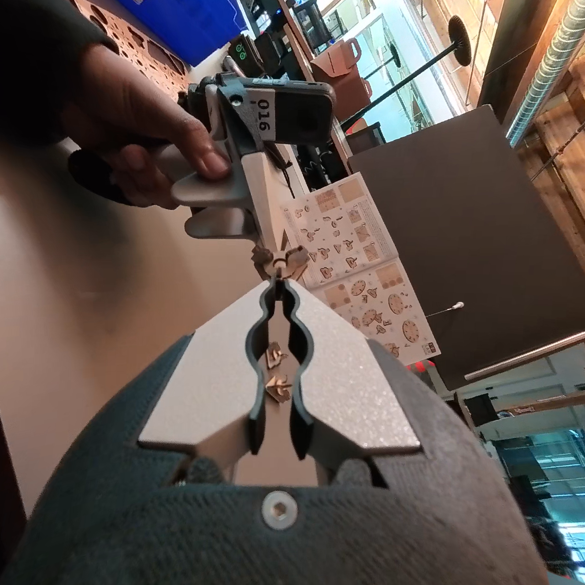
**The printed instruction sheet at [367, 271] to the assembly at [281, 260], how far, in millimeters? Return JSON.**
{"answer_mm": 399}

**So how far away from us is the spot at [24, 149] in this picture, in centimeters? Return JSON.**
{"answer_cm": 19.1}

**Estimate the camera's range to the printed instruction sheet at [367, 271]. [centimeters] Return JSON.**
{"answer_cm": 53.2}

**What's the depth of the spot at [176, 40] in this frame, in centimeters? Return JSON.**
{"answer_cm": 43.8}

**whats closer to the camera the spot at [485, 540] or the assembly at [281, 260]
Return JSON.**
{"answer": "spot at [485, 540]"}

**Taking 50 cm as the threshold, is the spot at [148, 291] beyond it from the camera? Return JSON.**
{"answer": false}

